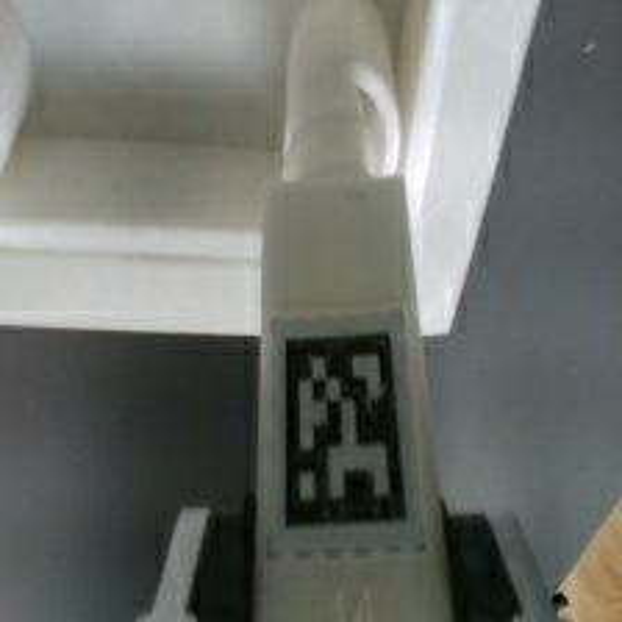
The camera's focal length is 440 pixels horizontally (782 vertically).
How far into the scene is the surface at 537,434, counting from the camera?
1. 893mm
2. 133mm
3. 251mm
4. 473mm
3
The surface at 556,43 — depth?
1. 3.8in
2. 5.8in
2
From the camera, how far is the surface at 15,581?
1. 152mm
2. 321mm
2
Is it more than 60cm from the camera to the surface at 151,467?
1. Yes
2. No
2
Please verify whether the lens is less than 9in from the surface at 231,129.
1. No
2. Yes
2
